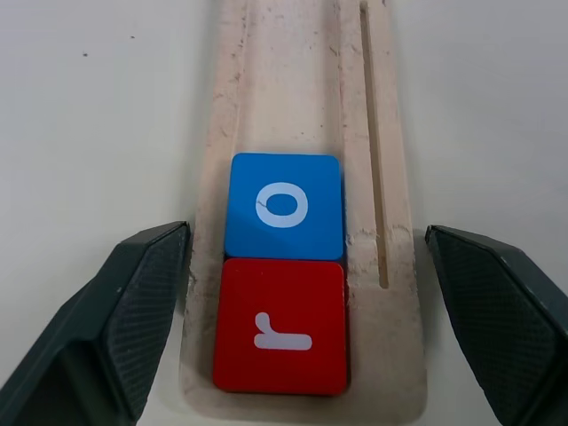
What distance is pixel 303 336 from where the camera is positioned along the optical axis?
0.271ft

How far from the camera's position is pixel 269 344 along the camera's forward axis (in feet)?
0.268

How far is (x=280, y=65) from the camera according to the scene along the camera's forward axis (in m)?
0.123

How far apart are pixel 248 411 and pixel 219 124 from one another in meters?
0.082

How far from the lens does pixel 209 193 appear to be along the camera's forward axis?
0.335 ft

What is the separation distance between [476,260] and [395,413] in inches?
1.57

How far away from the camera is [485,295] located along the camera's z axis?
0.074m

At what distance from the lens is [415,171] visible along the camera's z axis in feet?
0.389

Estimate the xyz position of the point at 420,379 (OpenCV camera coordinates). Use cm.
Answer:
(3.3, 4.0, 8.4)

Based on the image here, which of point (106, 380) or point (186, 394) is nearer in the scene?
point (106, 380)

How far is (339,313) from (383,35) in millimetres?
99

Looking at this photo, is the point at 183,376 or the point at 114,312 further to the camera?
the point at 183,376

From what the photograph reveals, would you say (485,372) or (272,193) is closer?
(485,372)

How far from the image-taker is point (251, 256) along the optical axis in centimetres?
9.1

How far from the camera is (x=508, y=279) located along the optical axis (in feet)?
0.220

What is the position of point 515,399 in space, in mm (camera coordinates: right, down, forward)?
(44, 35, 65)

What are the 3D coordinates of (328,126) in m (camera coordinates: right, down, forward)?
(0.014, -0.029, 0.114)

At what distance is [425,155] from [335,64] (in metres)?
0.045

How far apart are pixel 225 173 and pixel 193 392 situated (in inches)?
2.36

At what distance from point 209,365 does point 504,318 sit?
0.066 metres

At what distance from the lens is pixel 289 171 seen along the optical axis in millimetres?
99
